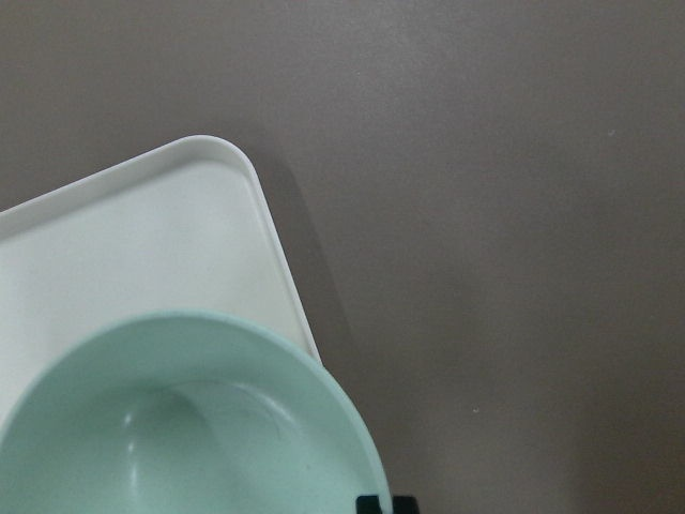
The point at 377,175 sits 267 mm from the camera.
Of the point at 262,419 and the point at 242,20, the one with the larger depth is the point at 242,20.
In camera coordinates, the point at 286,334 has a depth of 262 mm.
In this image, the depth of the point at 23,90 is roughly 301 mm.
The straight-line distance between the point at 262,419 and the point at 242,20 is 221 mm.
The straight-line distance between the point at 377,175 and the point at 286,334 is 98 mm.
In camera coordinates, the point at 632,238 has a depth of 247 mm.
